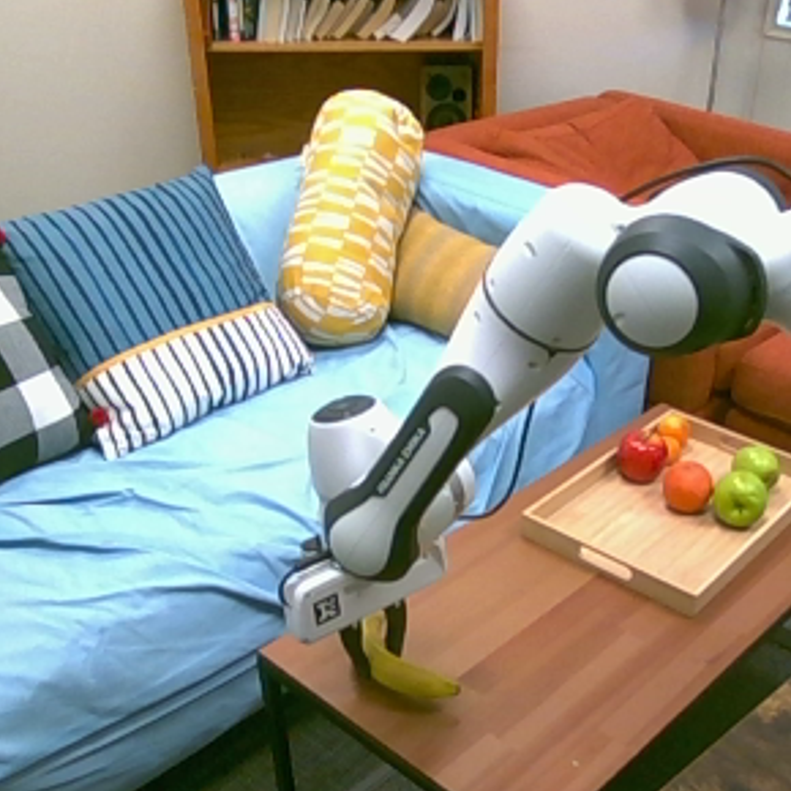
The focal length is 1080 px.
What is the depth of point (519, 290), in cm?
88.8
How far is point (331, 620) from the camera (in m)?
1.185
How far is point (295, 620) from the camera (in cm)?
116.5
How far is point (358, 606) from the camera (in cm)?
120.2
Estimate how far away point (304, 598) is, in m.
1.150
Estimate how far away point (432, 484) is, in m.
0.965
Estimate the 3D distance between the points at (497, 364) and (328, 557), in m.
0.350
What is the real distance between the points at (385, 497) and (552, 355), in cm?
20.1
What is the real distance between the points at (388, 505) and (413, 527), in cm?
3.0
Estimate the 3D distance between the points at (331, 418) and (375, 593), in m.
0.224
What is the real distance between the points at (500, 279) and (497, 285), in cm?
1.4
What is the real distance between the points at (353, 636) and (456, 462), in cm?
35.0
